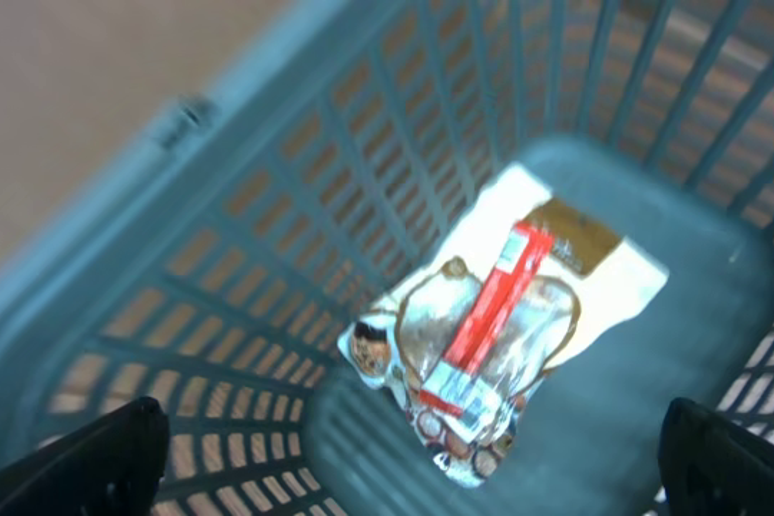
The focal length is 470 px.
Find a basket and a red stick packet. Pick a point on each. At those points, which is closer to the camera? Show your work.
Basket: at (283, 195), depth ≈ 23.8 cm
Red stick packet: at (452, 392), depth ≈ 33.7 cm
Comparison: 23.8 < 33.7
Answer: basket
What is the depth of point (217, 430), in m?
0.283
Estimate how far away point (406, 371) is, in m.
0.355
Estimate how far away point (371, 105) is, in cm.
24.8
